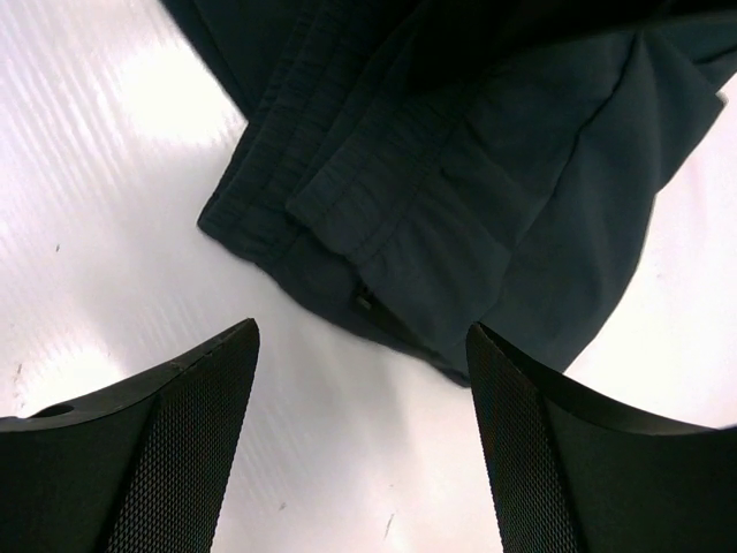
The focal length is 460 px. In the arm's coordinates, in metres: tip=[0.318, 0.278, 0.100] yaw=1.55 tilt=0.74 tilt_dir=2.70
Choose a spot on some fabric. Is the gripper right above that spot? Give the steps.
Fabric: pixel (487, 198)
Going straight down, the gripper lands at: (309, 287)
Gap right in the picture ≈ 0.075 m
Gap up in the picture ≈ 0.042 m
Picture right, in the arm's axes = (cos(yaw), sin(yaw)) = (cos(1.55), sin(1.55)) = (0.021, 1.000)
Picture up, in the arm's axes = (-sin(yaw), cos(yaw)) = (-1.000, 0.021)
Move = gap right × picture right + gap up × picture up = 0.075 × (0.021, 1.000) + 0.042 × (-1.000, 0.021) = (-0.040, 0.076) m
Target = tip + move = (0.318, 0.278) + (-0.040, 0.076) = (0.278, 0.354) m
Length of the move = √((-0.040)² + 0.076²) = 0.086 m
Lined up (within 0.02 m)? 0.086 ≥ 0.02, so no
